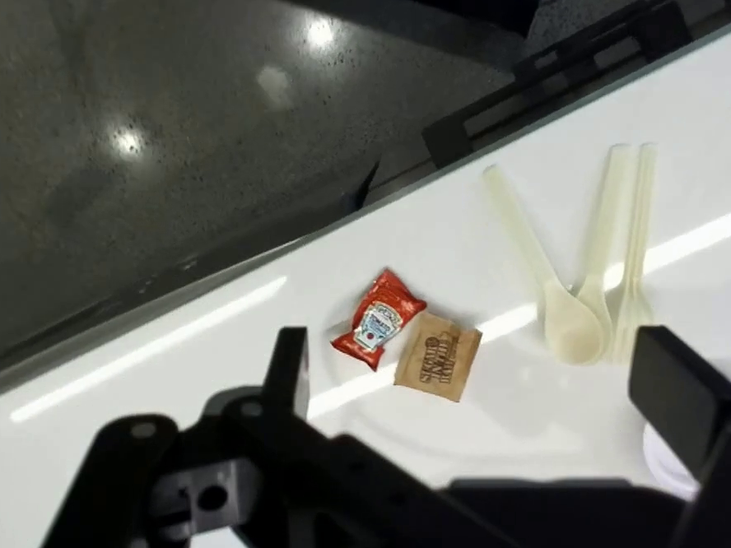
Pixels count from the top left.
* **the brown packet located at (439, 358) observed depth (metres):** 0.420
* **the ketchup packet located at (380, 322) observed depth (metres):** 0.415
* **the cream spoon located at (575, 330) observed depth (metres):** 0.408
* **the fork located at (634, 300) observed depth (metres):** 0.402
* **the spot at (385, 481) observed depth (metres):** 0.089
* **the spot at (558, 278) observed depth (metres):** 0.408
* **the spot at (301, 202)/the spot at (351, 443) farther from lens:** spot at (301, 202)
